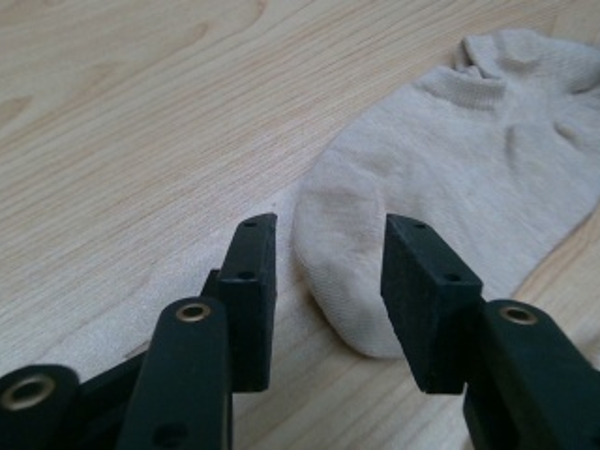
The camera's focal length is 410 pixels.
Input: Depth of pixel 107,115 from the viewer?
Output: That's 15.8 centimeters.
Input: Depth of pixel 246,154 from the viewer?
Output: That's 15.4 centimeters.
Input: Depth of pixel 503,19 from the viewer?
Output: That's 21.6 centimeters.
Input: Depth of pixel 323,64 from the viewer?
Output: That's 18.4 centimeters.
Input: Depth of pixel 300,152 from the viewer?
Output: That's 15.7 centimeters.
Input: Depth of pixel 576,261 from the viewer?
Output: That's 14.5 centimeters.
